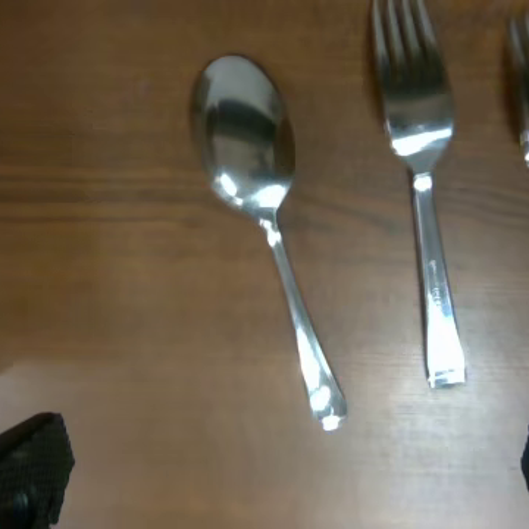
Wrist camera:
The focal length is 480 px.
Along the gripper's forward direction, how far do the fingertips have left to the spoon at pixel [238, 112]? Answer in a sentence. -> Along the gripper's pointing direction, the spoon at pixel [238, 112] lies ahead of the fingertips by 13.9 centimetres.
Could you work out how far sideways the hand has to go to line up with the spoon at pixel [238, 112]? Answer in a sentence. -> To line the gripper up with the spoon at pixel [238, 112], it needs to move 2.3 centimetres left.
